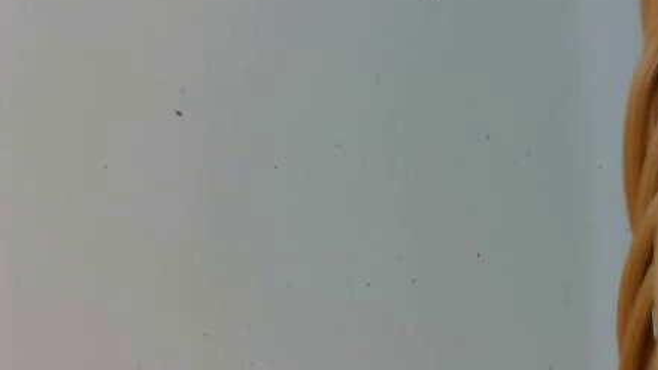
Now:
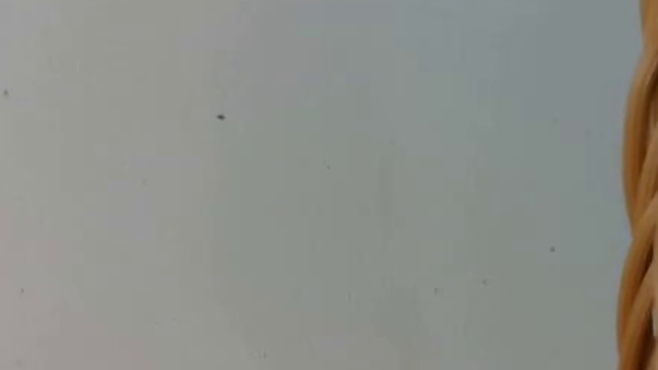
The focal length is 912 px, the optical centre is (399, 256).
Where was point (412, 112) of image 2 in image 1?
[360, 121]
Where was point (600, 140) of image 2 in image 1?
[531, 159]
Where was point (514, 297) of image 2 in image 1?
[444, 296]
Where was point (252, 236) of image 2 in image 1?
[205, 224]
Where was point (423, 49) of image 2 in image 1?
[372, 65]
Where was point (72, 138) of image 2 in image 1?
[42, 123]
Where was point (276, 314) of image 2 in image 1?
[223, 297]
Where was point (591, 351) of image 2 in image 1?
[512, 350]
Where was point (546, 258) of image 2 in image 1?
[476, 263]
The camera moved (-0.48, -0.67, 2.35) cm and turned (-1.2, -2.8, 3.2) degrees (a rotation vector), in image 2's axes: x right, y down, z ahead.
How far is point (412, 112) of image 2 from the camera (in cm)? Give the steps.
In image 1: (360, 121)
Lens distortion: small
Corrected for the turn = (360, 121) rotated by (1.2, 2.8, -3.2) degrees = (396, 103)
Shift in x = 396 - 412 = -16 px
Pixels from centre = 396 - 399 = -3 px
Depth = (focal length * move right - pixels from centre * move ahead) / shift = (912 * (-0.48) - (-3) * 2.35) / (-16) = (-437.76 - (-7.05)) / (-16) = -430.71 / (-16) = 26.9 cm
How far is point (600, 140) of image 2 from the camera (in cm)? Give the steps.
In image 1: (531, 159)
Lens distortion: small
Corrected for the turn = (531, 159) rotated by (1.2, 2.8, -3.2) degrees = (571, 130)
Shift in x = 571 - 600 = -29 px
Pixels from centre = 571 - 399 = 172 px
Depth = (focal length * move right - pixels from centre * move ahead) / shift = (912 * (-0.48) - 172 * 2.35) / (-29) = (-437.76 - 404.2) / (-29) = -841.96 / (-29) = 29.0 cm
